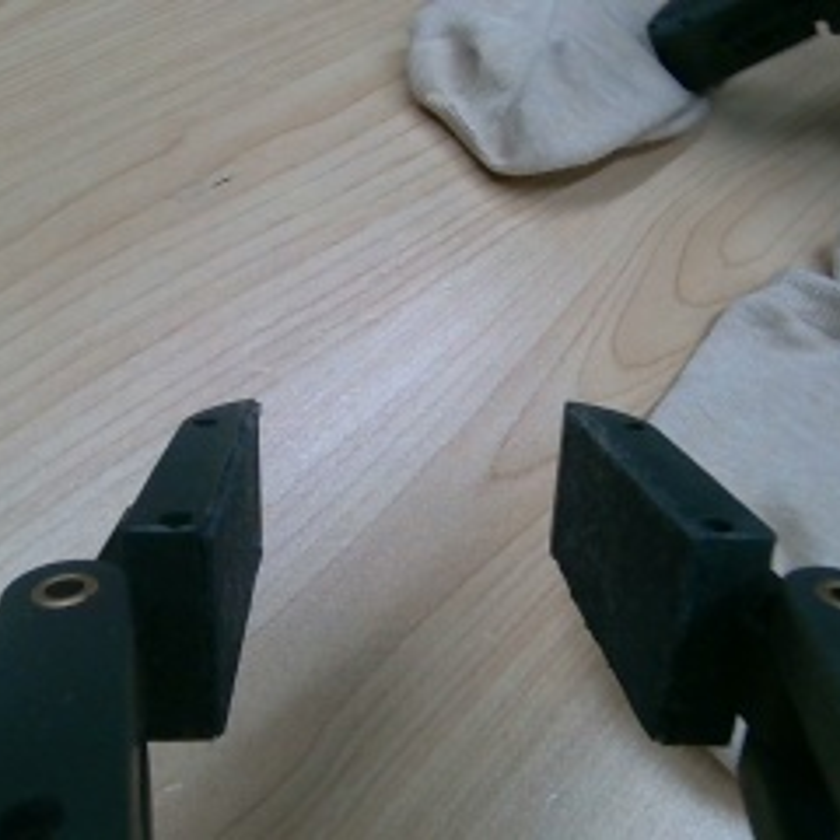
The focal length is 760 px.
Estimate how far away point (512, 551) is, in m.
0.151
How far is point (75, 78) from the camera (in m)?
0.225
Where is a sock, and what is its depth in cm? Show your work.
Pixel: (540, 78)
Opposite edges: (411, 87), (677, 87)
Size in the image = 677 - 411 = 266 px
Physical size ≈ 8.0 cm
Distance from the camera = focal length · physical size / size in the image = 760 · 8.0 / 266 = 22.9 cm
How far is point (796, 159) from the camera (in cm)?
22.9
